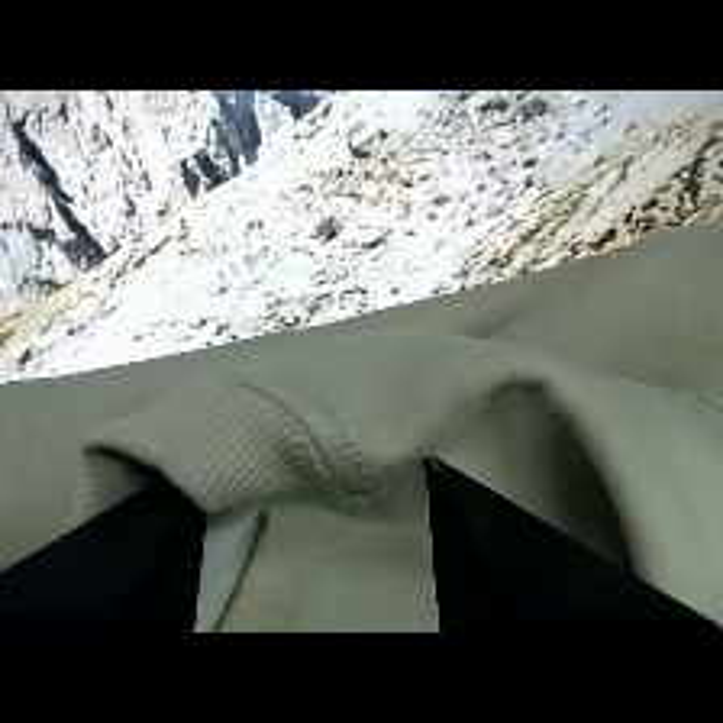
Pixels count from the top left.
Judging by eye, the spot at (159, 221) is thirty-one centimetres from the camera.
From the lens, the spot at (95, 256) is about thirty-one centimetres away.
Looking through the camera, the spot at (127, 198) is about thirty-one centimetres away.
